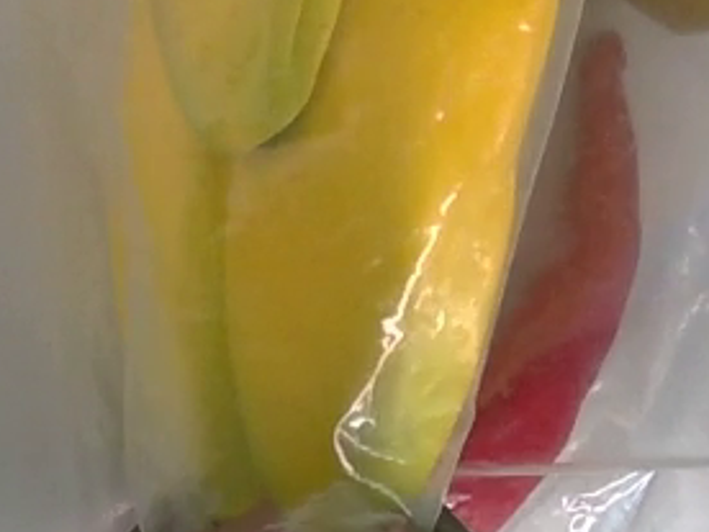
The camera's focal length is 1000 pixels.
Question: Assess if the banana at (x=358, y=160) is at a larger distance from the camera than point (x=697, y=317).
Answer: No

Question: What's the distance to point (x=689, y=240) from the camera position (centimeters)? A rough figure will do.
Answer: 23

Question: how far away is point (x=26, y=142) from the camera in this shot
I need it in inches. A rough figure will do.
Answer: 6

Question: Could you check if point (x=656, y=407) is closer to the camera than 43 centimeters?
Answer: Yes

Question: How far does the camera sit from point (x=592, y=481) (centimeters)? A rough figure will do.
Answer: 21

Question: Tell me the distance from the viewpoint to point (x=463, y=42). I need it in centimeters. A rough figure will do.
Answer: 12

